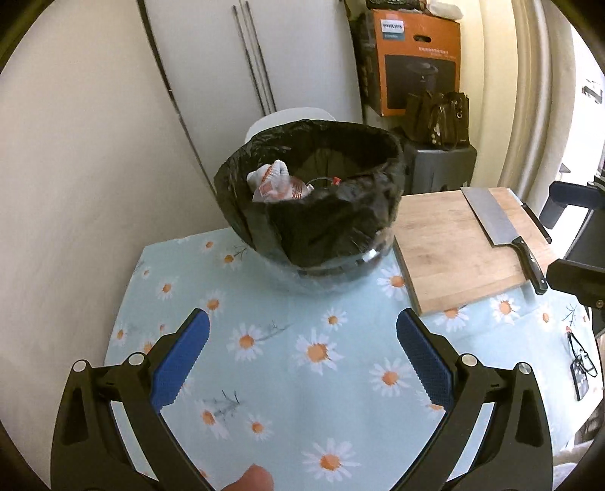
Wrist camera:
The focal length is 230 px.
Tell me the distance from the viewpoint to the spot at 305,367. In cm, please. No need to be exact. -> 28cm
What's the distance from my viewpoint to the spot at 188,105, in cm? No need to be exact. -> 100cm
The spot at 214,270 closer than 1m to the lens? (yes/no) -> yes
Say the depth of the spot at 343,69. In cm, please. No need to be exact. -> 93cm
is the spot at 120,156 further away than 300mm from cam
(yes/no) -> yes
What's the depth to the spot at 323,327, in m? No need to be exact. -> 0.31m
